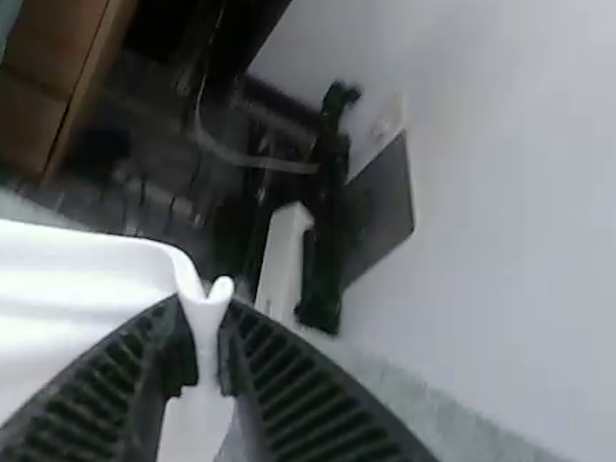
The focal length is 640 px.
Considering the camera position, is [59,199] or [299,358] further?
[59,199]

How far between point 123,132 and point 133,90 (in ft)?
0.513

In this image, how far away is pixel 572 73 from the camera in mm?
974

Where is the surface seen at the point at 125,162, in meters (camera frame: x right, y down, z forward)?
(-0.403, -0.151, 1.396)

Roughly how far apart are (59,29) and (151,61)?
494 mm

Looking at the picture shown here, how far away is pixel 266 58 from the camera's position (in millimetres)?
1859

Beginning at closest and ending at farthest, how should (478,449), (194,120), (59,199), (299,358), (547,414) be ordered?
(299,358)
(478,449)
(547,414)
(59,199)
(194,120)

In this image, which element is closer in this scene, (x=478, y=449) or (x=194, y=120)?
(x=478, y=449)

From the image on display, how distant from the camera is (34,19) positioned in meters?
1.120

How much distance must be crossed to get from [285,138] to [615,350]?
118.5 centimetres

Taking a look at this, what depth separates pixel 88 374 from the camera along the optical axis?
0.330ft

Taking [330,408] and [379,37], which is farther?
[379,37]

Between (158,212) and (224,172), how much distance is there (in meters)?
0.237

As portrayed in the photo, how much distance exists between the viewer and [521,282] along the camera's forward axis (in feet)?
2.825

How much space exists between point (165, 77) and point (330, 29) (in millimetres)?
456

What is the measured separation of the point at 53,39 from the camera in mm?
1153

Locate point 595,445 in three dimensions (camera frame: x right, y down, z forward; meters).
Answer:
(0.275, 0.207, 0.658)

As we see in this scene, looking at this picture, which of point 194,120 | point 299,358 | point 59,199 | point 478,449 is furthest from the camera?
point 194,120

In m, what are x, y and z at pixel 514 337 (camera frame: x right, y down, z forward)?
(0.250, 0.130, 0.821)

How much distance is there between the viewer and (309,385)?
104mm

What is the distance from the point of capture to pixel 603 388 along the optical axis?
0.681 meters

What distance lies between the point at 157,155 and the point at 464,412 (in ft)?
3.838

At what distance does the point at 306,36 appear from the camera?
5.786ft
